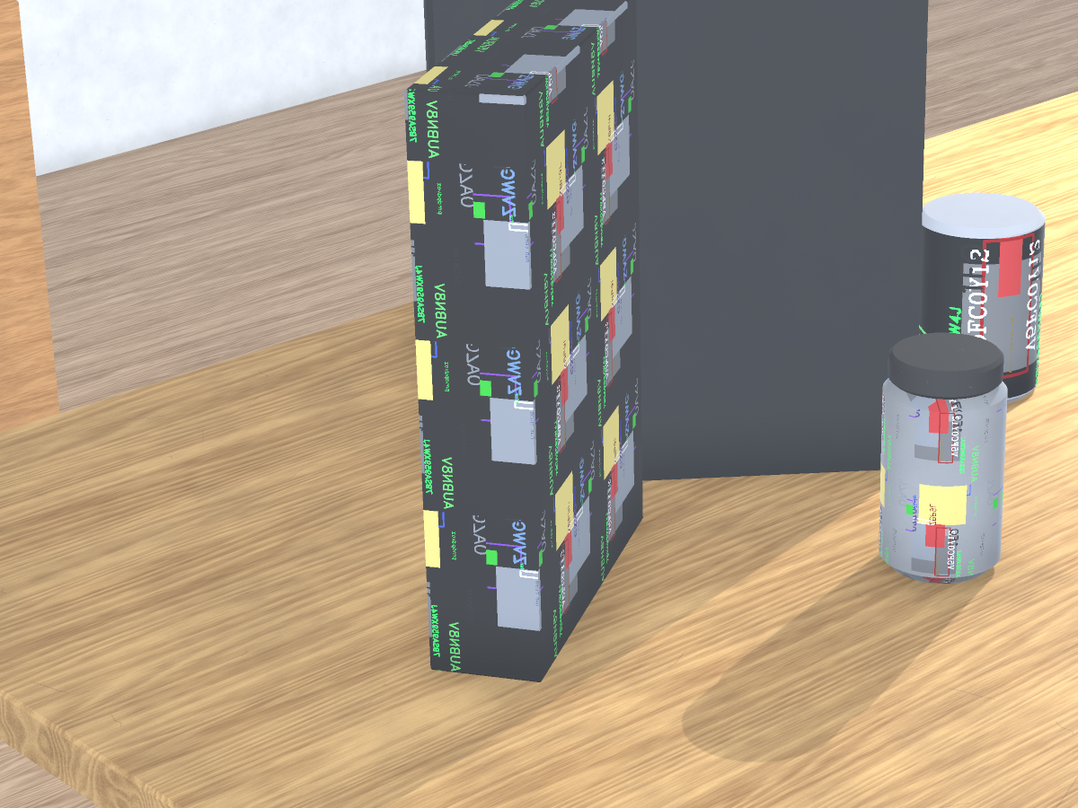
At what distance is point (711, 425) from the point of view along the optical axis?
1509 millimetres

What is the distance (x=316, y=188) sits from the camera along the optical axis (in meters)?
4.330

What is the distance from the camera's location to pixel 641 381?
149.7 cm

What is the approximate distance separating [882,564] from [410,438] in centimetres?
31.1

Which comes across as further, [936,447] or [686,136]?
[686,136]

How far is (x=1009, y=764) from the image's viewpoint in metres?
1.221

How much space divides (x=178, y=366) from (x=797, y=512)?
2240 millimetres

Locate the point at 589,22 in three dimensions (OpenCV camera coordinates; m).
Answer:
(0.024, -0.182, 1.310)

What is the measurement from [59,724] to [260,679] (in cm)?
9.8

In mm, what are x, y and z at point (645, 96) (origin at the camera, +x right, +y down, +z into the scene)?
(56, -161, 1436)

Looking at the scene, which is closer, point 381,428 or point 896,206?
point 896,206

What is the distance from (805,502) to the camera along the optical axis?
1487 millimetres

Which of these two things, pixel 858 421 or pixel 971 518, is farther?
pixel 858 421

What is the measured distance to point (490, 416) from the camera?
1.257 metres

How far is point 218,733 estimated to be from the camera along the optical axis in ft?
4.153

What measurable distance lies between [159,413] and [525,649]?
0.412m

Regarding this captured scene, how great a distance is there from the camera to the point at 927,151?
6.807 feet
